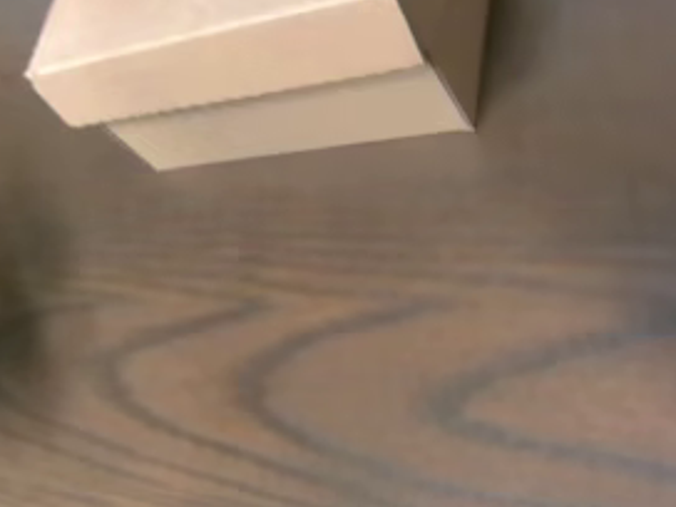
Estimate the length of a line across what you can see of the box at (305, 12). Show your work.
Actual span ≈ 21.4 cm
Endpoints: (50, 12), (485, 12)
Apparent span = 485 - 50 = 435 px
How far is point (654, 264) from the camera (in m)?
0.312
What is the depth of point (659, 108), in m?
0.333
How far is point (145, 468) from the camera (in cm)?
40.8
